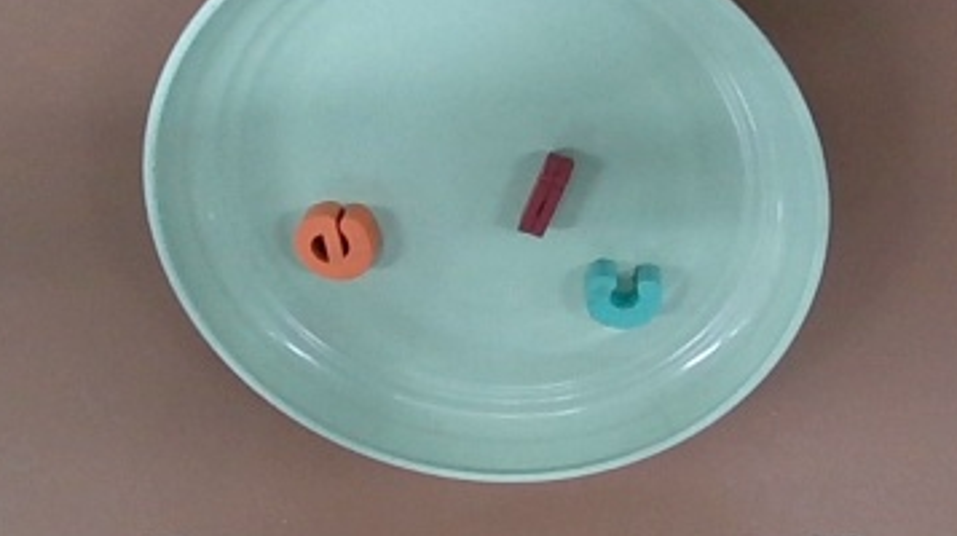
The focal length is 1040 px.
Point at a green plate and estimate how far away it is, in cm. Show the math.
Pixel: (400, 57)
Opposite edges: (146, 187), (826, 187)
Apparent size = 826 - 146 = 680 px
Actual size ~ 19.4 cm
Distance from the camera = focal length * actual size / apparent size = 1040 * 19.4 / 680 = 29.7 cm
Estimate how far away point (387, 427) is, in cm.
34.9
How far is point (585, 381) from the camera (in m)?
0.348
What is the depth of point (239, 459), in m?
0.384
